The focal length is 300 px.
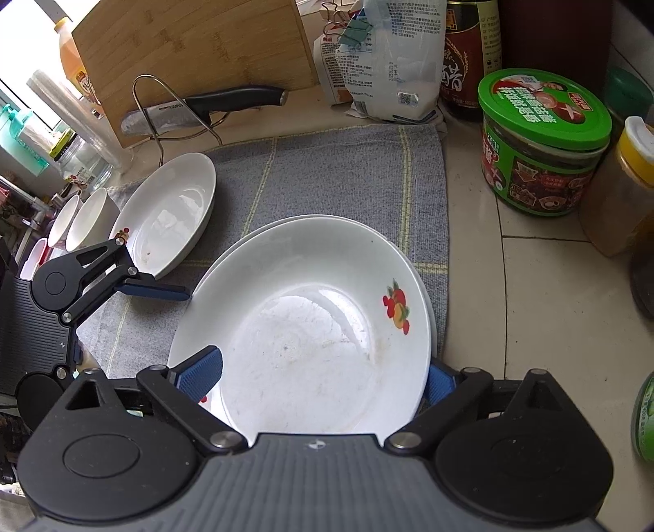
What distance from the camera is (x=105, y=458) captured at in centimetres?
4.0

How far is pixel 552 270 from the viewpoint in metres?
0.17

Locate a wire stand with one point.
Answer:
(182, 102)

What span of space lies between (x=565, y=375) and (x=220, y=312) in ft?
0.77

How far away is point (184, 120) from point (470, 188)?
34.2cm

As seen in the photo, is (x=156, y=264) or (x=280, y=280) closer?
(x=280, y=280)

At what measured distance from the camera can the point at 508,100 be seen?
14.4 centimetres

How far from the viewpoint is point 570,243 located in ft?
0.55

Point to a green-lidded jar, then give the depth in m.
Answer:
(539, 143), 0.129 m

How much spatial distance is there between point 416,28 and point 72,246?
496 millimetres

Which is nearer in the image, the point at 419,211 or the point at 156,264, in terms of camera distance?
the point at 419,211

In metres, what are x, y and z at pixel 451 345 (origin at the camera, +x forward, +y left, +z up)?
(0.176, -0.084, -0.041)

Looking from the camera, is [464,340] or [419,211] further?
[419,211]

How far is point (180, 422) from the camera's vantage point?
6.1 centimetres

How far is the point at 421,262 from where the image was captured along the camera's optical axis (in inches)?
7.98

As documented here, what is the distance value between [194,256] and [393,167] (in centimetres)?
20.8

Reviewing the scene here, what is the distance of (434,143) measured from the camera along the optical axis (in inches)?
9.25

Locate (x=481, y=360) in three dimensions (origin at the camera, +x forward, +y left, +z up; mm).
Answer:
(165, -102, -50)

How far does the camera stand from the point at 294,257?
0.592 feet
